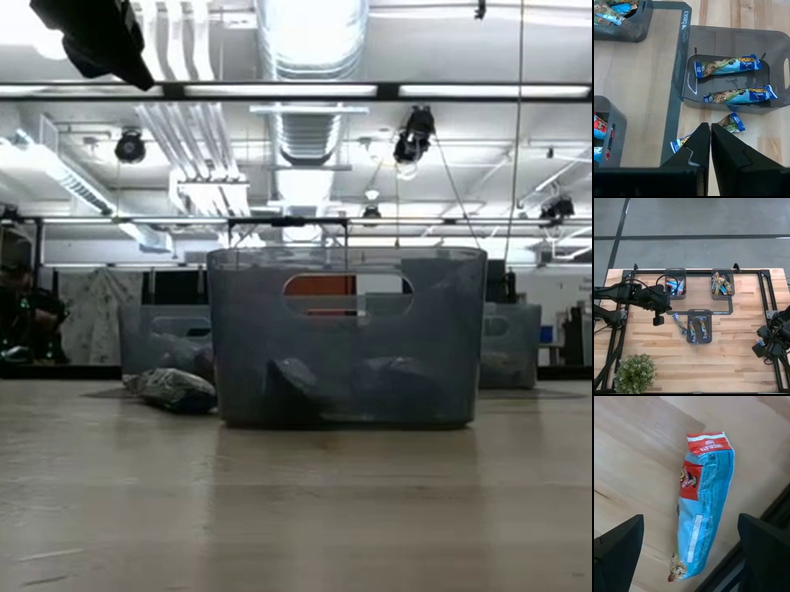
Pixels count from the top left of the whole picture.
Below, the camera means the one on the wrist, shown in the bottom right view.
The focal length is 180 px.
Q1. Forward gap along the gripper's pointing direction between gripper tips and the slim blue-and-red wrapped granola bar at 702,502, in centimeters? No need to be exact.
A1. Still 2 cm.

